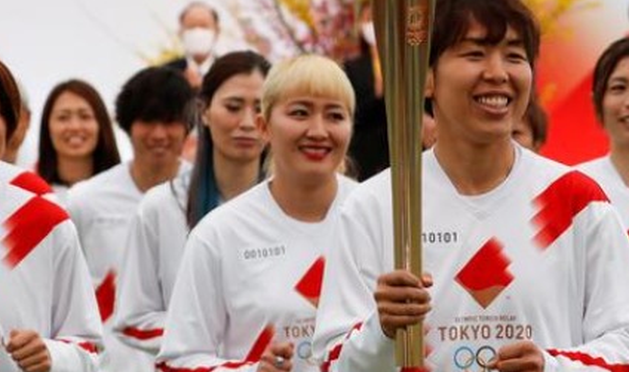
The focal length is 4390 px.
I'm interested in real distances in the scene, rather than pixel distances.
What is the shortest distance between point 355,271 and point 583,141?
11.7 meters

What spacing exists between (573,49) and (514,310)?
12.0m

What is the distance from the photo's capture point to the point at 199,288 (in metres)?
9.85

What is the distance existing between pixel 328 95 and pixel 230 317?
57 cm

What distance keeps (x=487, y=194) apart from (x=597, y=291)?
26cm

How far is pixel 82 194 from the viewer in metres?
13.4

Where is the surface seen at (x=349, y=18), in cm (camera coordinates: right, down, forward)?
(16, -75, 1966)

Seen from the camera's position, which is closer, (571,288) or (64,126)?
(571,288)

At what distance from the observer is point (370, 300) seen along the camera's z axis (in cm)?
764

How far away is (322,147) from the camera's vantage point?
32.7 feet

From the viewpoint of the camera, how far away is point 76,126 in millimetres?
15006

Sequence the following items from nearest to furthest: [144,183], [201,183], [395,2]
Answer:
[395,2] → [201,183] → [144,183]

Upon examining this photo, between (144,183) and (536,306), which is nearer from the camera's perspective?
(536,306)

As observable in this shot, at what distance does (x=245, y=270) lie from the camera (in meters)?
9.85

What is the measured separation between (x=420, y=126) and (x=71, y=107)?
8.13 m

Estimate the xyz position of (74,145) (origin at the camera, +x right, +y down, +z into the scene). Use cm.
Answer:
(-82, -14, 1505)

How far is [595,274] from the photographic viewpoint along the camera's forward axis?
763 centimetres

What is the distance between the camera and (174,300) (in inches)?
391

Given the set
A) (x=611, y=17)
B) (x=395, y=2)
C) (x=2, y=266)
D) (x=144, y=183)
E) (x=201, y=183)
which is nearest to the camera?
(x=395, y=2)

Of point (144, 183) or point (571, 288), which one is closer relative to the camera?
point (571, 288)

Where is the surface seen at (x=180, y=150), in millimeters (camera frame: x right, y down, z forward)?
(-408, -108, 13356)

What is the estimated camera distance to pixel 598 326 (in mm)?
7610

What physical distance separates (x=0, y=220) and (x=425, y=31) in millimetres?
2368
